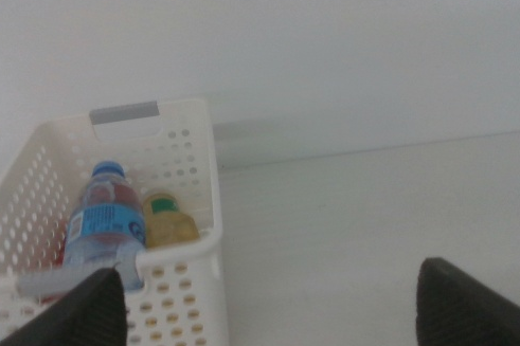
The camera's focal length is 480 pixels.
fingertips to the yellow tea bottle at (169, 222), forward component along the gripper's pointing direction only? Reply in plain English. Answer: About 0.324 m along the axis.
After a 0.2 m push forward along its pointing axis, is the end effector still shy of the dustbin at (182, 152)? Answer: yes
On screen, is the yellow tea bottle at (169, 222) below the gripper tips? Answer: No.
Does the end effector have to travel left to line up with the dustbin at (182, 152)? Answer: yes
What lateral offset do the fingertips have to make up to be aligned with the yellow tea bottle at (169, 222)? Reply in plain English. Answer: I'd say 0.089 m left.
